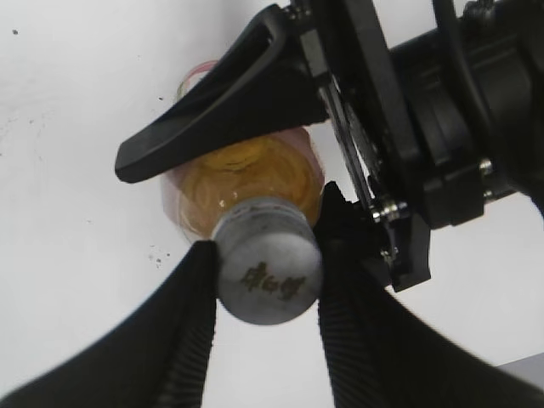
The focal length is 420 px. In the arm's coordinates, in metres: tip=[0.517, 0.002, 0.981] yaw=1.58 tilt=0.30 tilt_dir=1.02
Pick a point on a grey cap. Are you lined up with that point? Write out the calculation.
Grey cap: at (268, 272)
Going straight down, the gripper lands at: (270, 276)
Gap right in the picture ~ -0.003 m
Gap up in the picture ~ 0.010 m
Picture right, in the arm's axes = (cos(yaw), sin(yaw)) = (cos(1.58), sin(1.58)) = (-0.009, 1.000)
Picture up, in the arm's axes = (-sin(yaw), cos(yaw)) = (-1.000, -0.009)
Move = gap right * picture right + gap up * picture up = -0.003 * (-0.009, 1.000) + 0.010 * (-1.000, -0.009) = (-0.010, -0.003) m
Target = tip + move = (0.517, 0.002) + (-0.010, -0.003) = (0.507, -0.001) m
Length of the move = sqrt((-0.010)**2 + (-0.003)**2) = 0.010 m
Lined up (within 0.02 m)? 0.010 < 0.02, so yes
